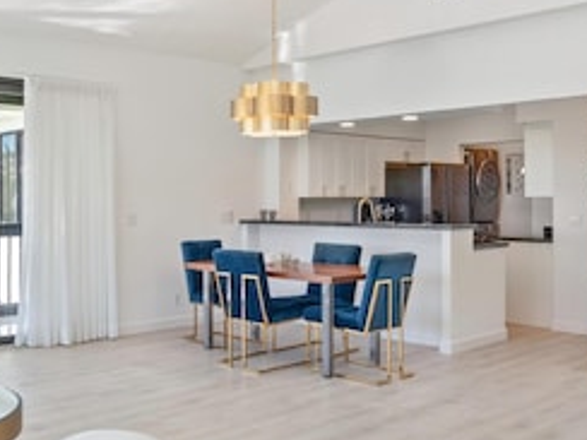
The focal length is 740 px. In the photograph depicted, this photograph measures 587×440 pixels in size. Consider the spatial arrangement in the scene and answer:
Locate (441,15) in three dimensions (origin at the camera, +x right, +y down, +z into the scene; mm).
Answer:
(1191, -1727, 6549)

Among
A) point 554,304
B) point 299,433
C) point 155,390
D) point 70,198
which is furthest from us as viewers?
point 554,304

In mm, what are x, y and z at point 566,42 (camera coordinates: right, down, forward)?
(2038, -1378, 6178)

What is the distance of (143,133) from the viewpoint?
7304 millimetres

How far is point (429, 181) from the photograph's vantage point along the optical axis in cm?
958

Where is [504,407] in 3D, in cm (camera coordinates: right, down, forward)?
(127, 117, 498)

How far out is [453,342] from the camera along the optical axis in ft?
21.7

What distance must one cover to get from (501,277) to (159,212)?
329cm

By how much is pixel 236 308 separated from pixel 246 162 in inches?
116

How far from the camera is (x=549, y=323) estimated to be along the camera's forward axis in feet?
26.4

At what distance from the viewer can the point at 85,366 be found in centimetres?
567

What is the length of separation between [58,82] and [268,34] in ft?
7.66

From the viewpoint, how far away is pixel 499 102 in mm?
6571

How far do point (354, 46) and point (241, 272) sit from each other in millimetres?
2703

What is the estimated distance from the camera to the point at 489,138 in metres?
9.20

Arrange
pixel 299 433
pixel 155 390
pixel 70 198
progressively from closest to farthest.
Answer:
1. pixel 299 433
2. pixel 155 390
3. pixel 70 198

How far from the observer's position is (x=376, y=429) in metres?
4.41

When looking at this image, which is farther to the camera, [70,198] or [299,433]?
[70,198]

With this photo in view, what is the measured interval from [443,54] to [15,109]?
3.87 metres

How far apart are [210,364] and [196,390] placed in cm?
84

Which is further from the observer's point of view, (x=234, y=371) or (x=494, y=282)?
(x=494, y=282)

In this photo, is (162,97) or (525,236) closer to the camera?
(162,97)

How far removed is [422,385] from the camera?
17.9 feet
